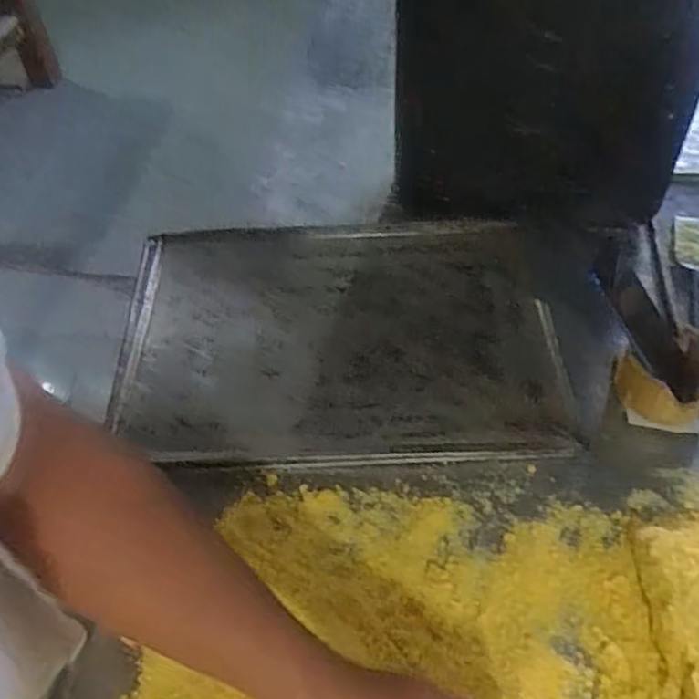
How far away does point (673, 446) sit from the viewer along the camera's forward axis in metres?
0.661

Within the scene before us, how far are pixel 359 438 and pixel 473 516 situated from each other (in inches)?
5.08

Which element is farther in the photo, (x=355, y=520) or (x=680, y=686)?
(x=355, y=520)

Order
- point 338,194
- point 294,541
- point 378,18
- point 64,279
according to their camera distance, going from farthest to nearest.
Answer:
1. point 64,279
2. point 378,18
3. point 338,194
4. point 294,541

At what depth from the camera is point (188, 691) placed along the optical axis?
1.697 feet

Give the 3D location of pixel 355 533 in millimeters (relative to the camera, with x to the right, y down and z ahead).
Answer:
(5, 162, 614)

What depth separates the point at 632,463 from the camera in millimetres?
649

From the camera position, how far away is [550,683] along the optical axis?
1.700 feet

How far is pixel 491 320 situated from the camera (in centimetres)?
77.3

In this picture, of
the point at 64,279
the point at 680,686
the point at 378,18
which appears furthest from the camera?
the point at 64,279

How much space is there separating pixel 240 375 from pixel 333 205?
0.326m

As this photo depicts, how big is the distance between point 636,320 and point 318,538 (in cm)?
41.8

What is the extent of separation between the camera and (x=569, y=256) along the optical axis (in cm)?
81.6

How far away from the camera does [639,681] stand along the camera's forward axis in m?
0.515

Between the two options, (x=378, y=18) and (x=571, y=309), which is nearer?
(x=571, y=309)

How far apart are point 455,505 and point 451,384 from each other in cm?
13.5

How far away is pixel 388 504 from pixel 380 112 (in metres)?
0.646

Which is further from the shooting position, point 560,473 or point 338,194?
point 338,194

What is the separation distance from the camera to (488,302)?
2.613 feet

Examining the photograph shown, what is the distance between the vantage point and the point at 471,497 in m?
0.637

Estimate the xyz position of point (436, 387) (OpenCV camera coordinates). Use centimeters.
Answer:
(8.9, 3.9, 71.3)

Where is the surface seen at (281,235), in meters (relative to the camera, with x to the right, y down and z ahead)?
(-0.085, -0.142, 0.867)

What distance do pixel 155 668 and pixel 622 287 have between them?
606mm
